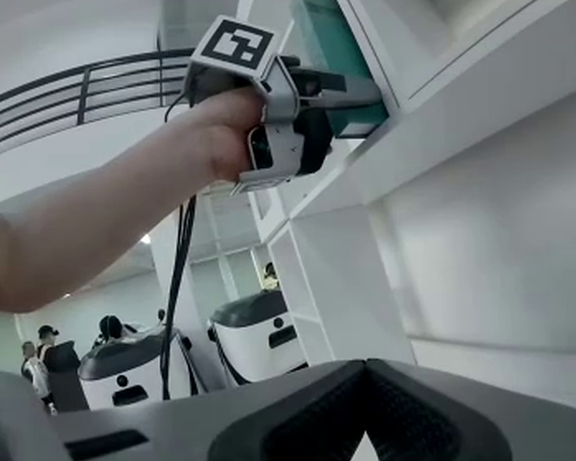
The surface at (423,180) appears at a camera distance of 54 centimetres.
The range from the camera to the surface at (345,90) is 23 centimetres.
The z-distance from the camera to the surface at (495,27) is 12 centimetres.
